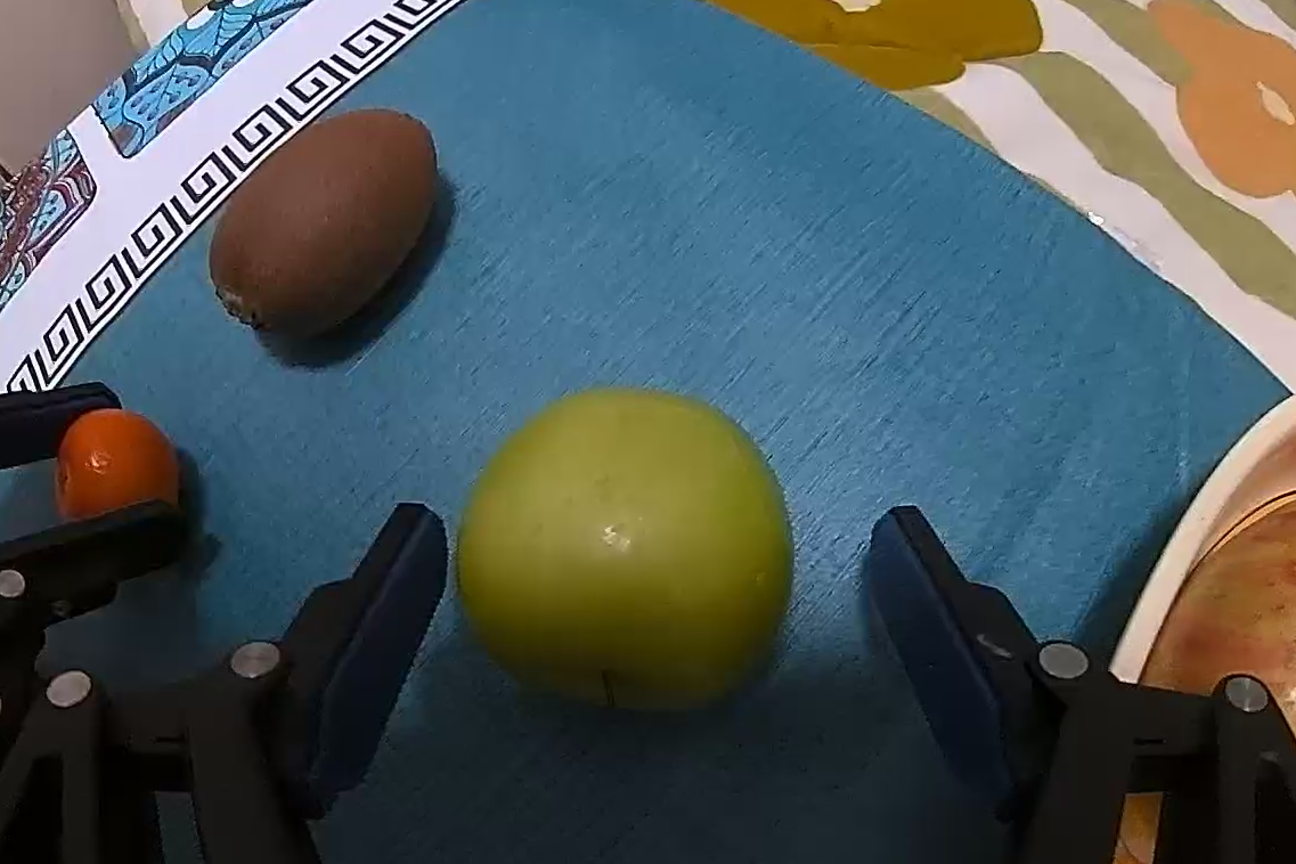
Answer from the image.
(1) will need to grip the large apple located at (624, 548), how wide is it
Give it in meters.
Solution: 0.050 meters
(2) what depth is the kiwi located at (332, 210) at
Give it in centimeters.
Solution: 14.2 centimeters
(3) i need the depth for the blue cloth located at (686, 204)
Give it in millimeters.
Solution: 175 millimeters
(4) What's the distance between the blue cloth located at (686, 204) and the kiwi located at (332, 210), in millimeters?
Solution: 86 millimeters
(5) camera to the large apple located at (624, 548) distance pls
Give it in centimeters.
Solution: 9.0 centimeters
